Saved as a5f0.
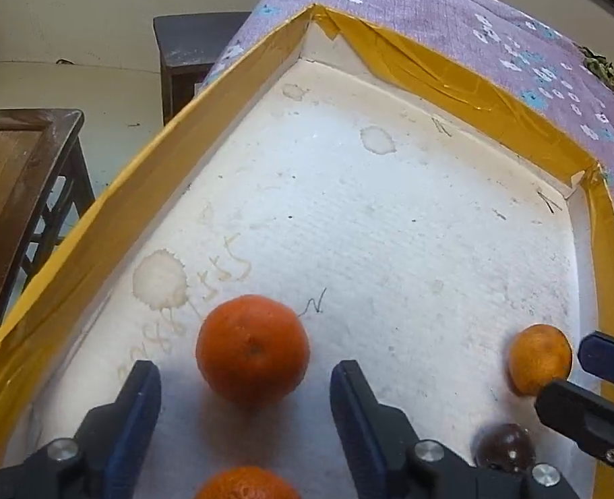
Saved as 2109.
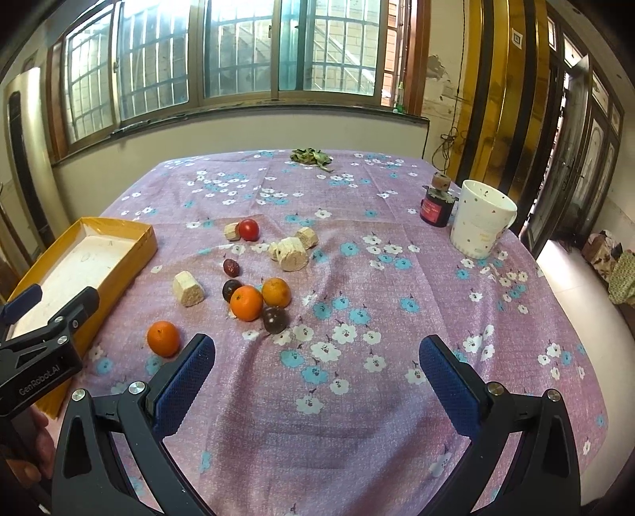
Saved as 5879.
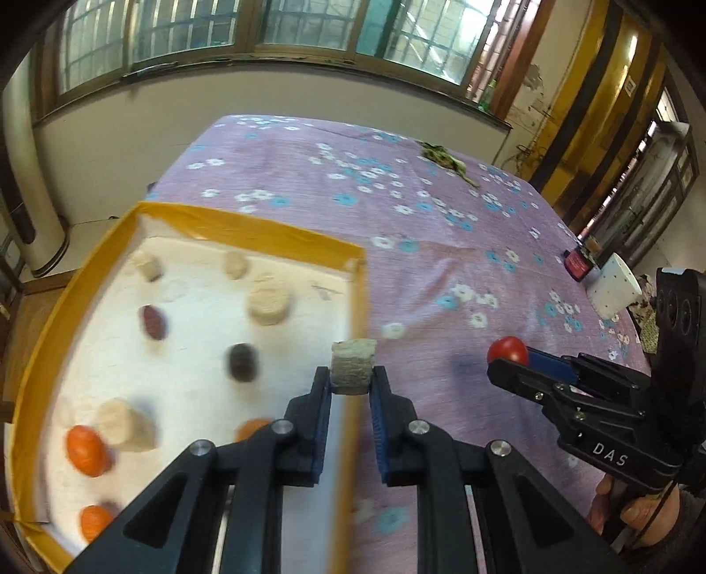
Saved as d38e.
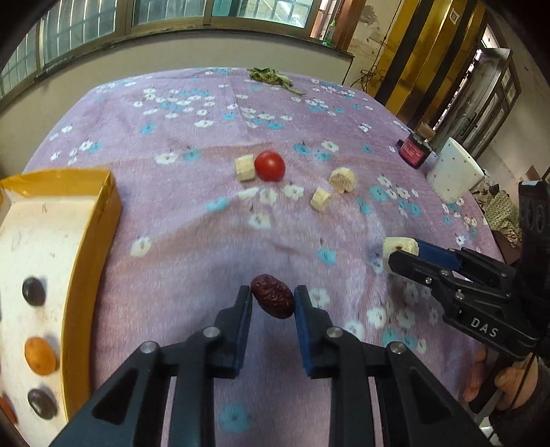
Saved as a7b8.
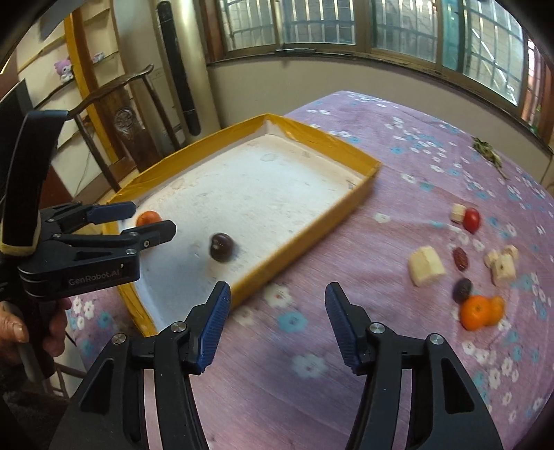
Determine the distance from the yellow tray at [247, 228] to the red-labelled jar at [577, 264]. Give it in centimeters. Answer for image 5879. 54.8 cm
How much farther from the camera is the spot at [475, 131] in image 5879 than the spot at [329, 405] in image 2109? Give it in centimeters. 90.1 cm
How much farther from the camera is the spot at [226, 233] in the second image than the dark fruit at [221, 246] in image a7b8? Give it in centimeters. 12.5 cm
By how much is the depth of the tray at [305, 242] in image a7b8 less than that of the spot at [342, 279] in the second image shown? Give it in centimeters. 10.0 cm
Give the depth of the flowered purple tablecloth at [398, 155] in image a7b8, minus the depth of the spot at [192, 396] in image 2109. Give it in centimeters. 23.3 cm
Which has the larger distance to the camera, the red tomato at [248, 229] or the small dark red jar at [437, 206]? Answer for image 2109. the small dark red jar
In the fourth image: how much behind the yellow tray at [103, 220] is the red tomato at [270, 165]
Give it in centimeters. 6.8 cm
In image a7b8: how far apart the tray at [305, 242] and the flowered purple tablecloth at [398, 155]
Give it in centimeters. 26.5 cm
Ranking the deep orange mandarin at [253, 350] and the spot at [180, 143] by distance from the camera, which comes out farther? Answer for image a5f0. the spot at [180, 143]
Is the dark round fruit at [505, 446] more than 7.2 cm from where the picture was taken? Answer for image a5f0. yes
